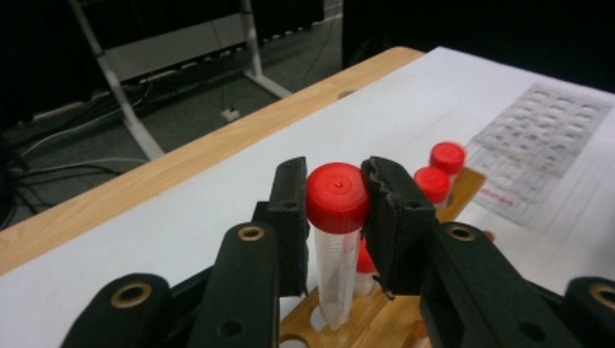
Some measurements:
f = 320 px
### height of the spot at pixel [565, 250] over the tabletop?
0 mm

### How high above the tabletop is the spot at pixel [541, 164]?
70 mm

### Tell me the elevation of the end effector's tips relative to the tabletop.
176 mm

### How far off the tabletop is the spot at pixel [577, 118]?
69 mm

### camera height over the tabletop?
259 mm

